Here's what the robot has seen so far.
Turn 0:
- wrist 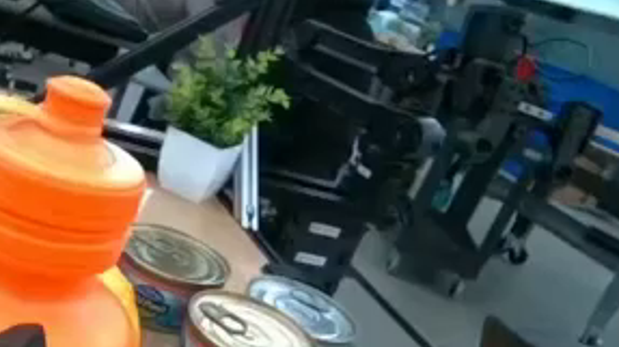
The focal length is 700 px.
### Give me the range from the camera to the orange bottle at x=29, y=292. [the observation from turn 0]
around 6.4 inches

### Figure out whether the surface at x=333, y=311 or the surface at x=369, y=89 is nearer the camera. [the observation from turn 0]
the surface at x=333, y=311

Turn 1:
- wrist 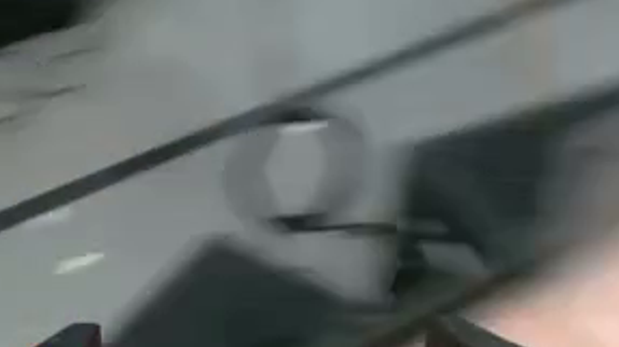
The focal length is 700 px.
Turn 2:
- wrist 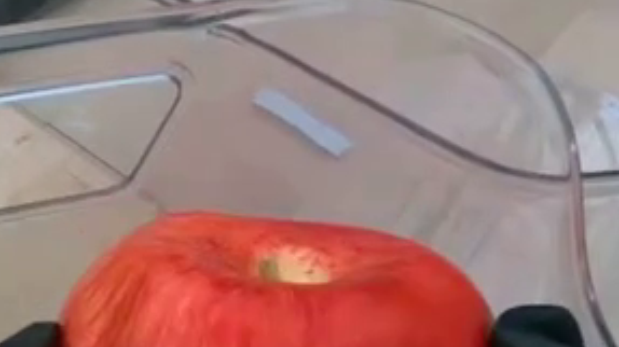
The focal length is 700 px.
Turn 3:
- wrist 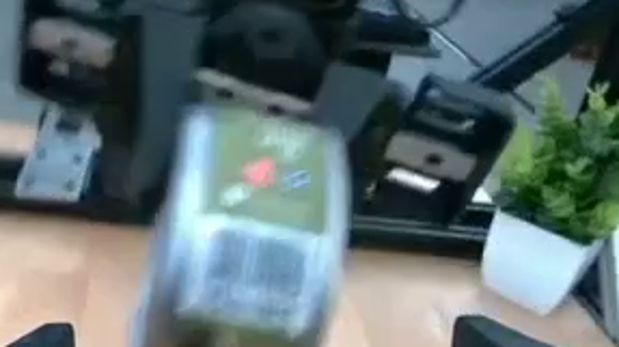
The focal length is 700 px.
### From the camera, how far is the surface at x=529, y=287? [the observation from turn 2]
around 8.5 inches

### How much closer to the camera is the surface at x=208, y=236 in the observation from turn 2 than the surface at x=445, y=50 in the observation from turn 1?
82.6 inches

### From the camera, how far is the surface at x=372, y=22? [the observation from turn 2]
around 11.6 inches

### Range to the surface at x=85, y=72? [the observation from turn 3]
around 10.0 inches

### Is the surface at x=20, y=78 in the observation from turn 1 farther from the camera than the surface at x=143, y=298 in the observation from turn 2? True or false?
true

